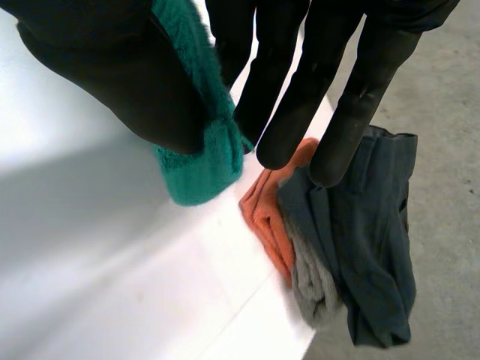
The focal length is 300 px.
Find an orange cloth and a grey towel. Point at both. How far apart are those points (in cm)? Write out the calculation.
Orange cloth: pixel (259, 206), depth ≈ 37.2 cm
Grey towel: pixel (317, 298), depth ≈ 35.3 cm
Difference in the image plane ≈ 12.8 cm
Depth difference = 37.2 − 35.3 = 1.9 cm
Total distance = √(difference in the image plane² + depth difference²) = √(12.8² + 1.9²) = 12.9 cm
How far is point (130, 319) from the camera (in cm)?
26.0
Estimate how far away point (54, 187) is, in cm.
24.2
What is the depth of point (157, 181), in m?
0.313
